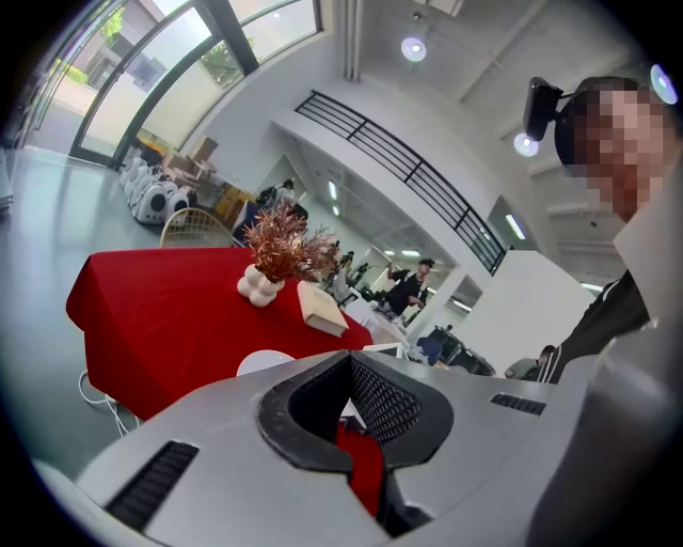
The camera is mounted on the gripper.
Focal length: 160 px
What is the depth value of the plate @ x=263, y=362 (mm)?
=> approx. 240 millimeters
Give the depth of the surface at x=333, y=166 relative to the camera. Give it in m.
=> approx. 3.565 meters
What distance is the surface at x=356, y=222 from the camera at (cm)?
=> approx. 573.6 centimeters
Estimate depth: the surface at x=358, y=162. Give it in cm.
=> approx. 284.5 centimeters
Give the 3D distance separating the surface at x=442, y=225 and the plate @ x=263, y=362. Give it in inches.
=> approx. 144.1 inches
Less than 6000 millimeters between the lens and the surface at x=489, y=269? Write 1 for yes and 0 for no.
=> 1
